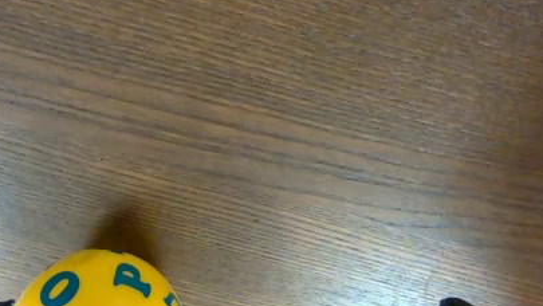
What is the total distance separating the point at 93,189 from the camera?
0.17 meters

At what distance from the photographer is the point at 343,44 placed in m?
0.17

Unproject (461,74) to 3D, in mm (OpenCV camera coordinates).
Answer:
(73, -30, 177)

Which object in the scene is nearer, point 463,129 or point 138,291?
point 138,291

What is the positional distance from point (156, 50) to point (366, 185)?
0.10m

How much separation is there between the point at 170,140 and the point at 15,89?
0.207 feet

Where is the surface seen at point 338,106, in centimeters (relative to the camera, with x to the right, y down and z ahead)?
(2.6, -1.8, 17.5)

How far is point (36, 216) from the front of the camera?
0.18 meters

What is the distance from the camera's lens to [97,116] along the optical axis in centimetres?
16.7

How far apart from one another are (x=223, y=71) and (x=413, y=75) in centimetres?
7.4

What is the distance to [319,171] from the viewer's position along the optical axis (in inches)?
7.19

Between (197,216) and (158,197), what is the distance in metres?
0.02

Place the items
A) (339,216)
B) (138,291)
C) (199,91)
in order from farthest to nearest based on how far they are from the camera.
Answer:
(339,216) → (199,91) → (138,291)

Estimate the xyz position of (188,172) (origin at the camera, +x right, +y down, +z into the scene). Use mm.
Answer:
(-34, 8, 177)

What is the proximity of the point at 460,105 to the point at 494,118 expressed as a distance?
0.02m

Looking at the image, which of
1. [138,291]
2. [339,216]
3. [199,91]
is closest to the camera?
[138,291]

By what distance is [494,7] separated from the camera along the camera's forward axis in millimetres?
171

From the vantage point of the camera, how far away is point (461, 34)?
0.17 m

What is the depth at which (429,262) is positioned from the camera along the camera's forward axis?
0.20 meters

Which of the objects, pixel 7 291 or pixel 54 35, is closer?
pixel 54 35

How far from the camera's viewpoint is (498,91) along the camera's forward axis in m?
0.18

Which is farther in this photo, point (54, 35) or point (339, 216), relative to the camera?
point (339, 216)

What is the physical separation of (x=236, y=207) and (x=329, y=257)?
4.8cm
